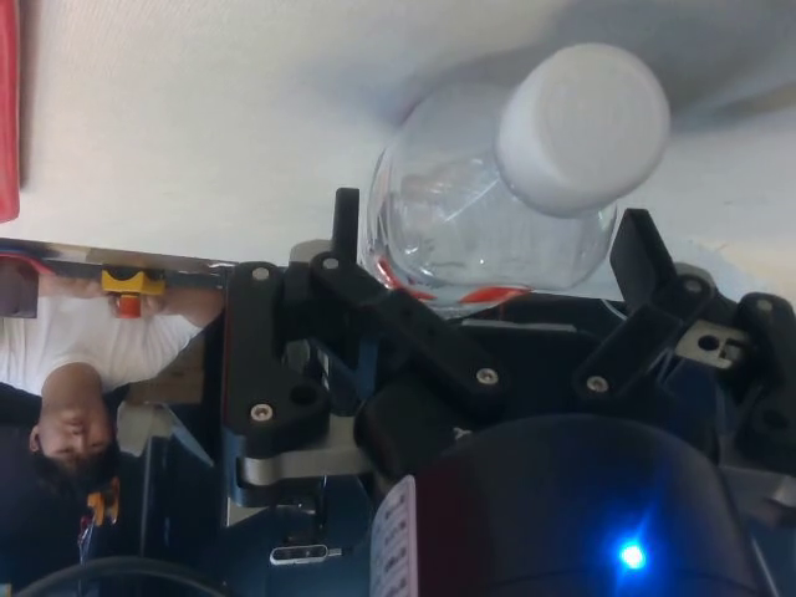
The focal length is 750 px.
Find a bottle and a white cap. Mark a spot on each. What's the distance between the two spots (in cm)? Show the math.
Bottle: at (513, 220), depth ≈ 19.0 cm
White cap: at (585, 123), depth ≈ 15.0 cm
Gap in the image plane ≈ 1.6 cm
Depth gap = 19.0 − 15.0 = 4.0 cm
Straight-line distance = √(gap in the image plane² + depth gap²) = √(1.6² + 4.0²) = 4.3 cm
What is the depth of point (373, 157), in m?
0.30
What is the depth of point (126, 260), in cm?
116.8
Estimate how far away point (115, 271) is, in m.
1.31
